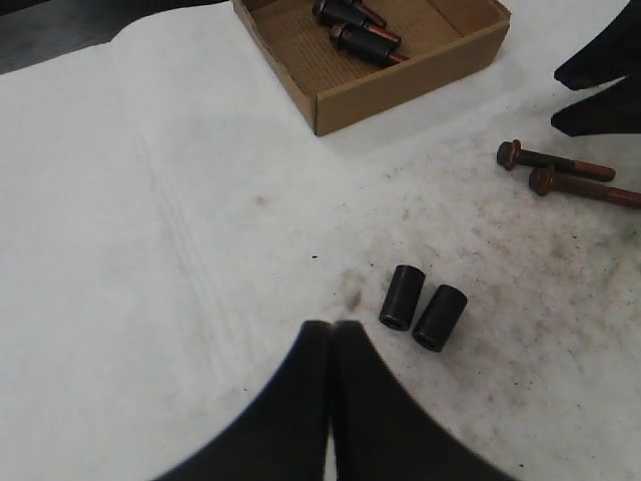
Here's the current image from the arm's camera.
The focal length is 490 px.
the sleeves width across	1.7 centimeters
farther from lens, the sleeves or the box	the box
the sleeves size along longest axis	3.6 centimeters
